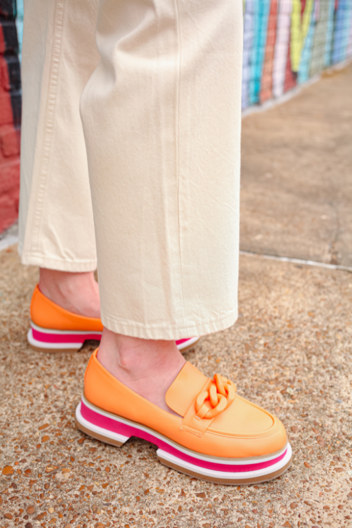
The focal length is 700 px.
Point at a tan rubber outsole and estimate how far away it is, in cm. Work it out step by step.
Location: (187, 472)
Edges: (78, 428), (279, 476)
Span in pixels = √((279 − 78)² + (476 − 428)²) = 207 px
Real span ≈ 25.0 cm
Distance from the camera = focal length × real span / span in pixels = 700 × 25.0 / 207 = 84.5 cm
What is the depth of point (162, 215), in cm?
78.1
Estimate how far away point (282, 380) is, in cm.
102.7
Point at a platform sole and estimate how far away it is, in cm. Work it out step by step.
Location: (179, 453)
Edges: (76, 420), (282, 473)
Span in pixels = √((282 − 76)² + (473 − 420)²) = 213 px
Real span ≈ 26.1 cm
Distance from the camera = focal length × real span / span in pixels = 700 × 26.1 / 213 = 85.8 cm
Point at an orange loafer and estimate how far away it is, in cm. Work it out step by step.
Location: (197, 428)
Edges: (84, 396), (290, 455)
Span in pixels = √((290 − 84)² + (455 − 396)²) = 214 px
Real span ≈ 26.4 cm
Distance from the camera = focal length × real span / span in pixels = 700 × 26.4 / 214 = 86.4 cm
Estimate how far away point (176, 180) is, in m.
0.773
